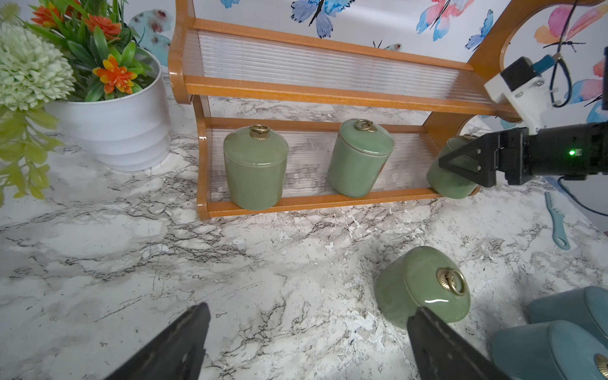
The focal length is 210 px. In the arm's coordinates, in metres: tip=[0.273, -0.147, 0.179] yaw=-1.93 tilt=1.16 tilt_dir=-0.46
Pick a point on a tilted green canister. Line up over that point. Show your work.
Tilted green canister: at (450, 177)
Where the gripper would land: (270, 351)
Error right in the picture: about 0.258 m
Error up in the picture: about 0.213 m
Picture right, in the arm's axes = (cos(yaw), sin(yaw)) = (cos(-1.93), sin(-1.93)) = (-0.352, -0.936)
Picture up, in the arm's axes = (-sin(yaw), cos(yaw)) = (0.936, -0.352)
Move = error right * picture right + error up * picture up = 0.258 * (-0.352, -0.936) + 0.213 * (0.936, -0.352) = (0.109, -0.316) m
Target = tip + move = (0.273, -0.147) + (0.109, -0.316) = (0.382, -0.463) m
Distance to move = sqrt(0.109^2 + (-0.316)^2) = 0.334 m
Already lined up (within 0.02 m)? 0.334 >= 0.02, so no
